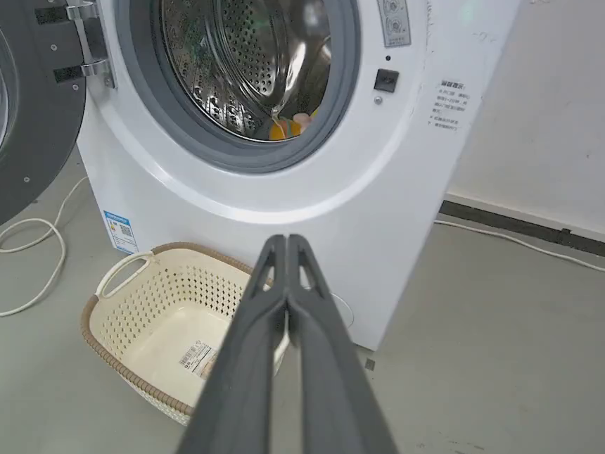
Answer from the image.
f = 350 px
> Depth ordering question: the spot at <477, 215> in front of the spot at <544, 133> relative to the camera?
no
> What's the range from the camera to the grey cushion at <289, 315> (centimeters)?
I don't see the grey cushion anywhere in the frame.
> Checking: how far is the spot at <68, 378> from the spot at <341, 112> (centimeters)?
62.2 centimetres
